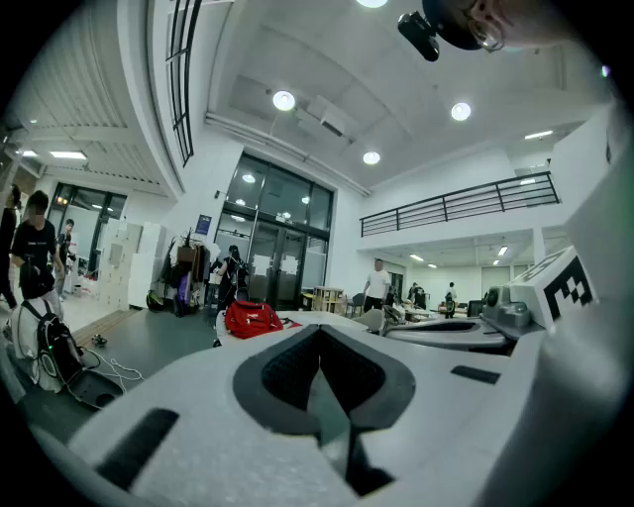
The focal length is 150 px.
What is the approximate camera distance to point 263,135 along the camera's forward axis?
336.9 centimetres

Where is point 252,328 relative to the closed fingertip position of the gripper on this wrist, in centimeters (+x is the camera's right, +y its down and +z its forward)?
(-38.9, 38.6, 67.4)

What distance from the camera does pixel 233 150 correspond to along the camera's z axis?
333.0 centimetres

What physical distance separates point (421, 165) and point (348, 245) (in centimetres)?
382.4

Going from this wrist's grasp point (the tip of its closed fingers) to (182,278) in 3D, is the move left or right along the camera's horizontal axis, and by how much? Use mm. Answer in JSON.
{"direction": "left", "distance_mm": 2533}

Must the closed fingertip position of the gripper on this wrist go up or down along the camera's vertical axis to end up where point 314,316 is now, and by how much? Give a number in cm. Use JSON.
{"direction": "down", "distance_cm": 56.4}

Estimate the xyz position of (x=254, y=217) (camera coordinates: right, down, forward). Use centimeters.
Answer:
(-173.0, -99.0, 386.9)

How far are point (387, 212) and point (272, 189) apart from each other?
392.7 cm

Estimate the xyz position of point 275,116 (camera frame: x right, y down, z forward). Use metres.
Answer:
(-1.184, -3.932, 3.317)

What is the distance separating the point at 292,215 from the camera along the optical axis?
468.2cm

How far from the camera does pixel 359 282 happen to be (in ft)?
18.282

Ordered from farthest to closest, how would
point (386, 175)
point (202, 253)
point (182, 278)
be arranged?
point (386, 175), point (202, 253), point (182, 278)

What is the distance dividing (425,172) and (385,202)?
5.627 feet

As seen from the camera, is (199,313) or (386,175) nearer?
(199,313)

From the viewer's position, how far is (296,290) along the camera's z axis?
447.8 cm

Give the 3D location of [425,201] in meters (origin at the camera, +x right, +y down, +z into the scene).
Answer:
(3.226, -1.553, 3.779)

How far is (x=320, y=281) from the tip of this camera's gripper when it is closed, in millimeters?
4993

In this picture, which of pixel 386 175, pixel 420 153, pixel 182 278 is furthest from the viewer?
pixel 386 175

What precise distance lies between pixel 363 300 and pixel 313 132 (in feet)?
17.209

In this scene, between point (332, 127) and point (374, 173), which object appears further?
point (374, 173)

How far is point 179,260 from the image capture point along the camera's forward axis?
2.212 meters

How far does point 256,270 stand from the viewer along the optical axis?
3.874 m

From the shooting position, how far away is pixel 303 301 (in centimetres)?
451.5

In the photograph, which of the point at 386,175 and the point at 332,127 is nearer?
the point at 332,127

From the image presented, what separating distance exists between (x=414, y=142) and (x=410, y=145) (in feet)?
0.527

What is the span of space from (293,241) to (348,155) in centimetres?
352.1

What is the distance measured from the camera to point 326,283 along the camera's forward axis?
4922 mm
